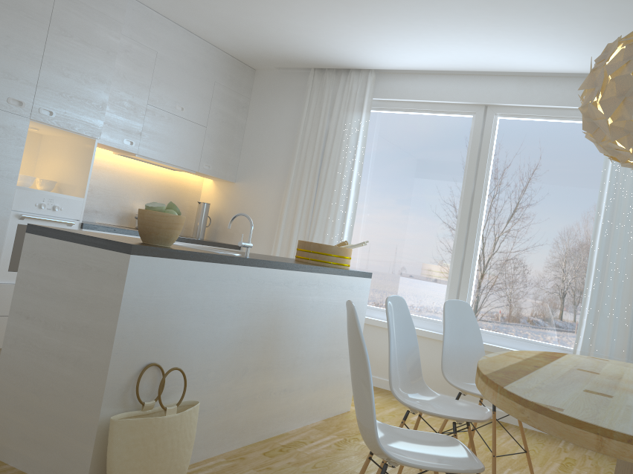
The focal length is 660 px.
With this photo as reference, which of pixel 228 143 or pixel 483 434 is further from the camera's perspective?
pixel 228 143

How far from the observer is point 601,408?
202 centimetres

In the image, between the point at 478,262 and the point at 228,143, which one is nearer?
the point at 478,262

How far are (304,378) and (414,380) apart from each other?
0.94 metres

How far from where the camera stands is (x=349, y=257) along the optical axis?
175 inches

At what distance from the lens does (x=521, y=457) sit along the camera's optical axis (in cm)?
419

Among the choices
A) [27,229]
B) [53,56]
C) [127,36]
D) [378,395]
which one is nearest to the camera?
[27,229]

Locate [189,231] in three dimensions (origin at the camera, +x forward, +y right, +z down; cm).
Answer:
(655, -127, -6)

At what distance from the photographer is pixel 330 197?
5.87 m

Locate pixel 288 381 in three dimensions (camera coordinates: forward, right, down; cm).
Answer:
(374, -16, 80)

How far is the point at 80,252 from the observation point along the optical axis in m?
2.60

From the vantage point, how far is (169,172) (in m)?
6.17

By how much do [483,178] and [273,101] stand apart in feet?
7.16

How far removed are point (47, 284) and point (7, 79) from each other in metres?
1.83

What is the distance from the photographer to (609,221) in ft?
16.0

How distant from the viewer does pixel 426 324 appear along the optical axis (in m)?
5.52

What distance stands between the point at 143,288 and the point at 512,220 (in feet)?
11.7

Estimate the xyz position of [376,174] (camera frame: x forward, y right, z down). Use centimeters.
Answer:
(588, 53, -56)

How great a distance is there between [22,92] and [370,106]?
2.98 m

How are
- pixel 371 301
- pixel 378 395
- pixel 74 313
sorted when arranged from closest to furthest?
pixel 74 313, pixel 378 395, pixel 371 301

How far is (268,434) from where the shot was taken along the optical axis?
3622 mm

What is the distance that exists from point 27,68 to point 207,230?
9.33ft

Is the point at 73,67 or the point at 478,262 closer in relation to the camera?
the point at 73,67
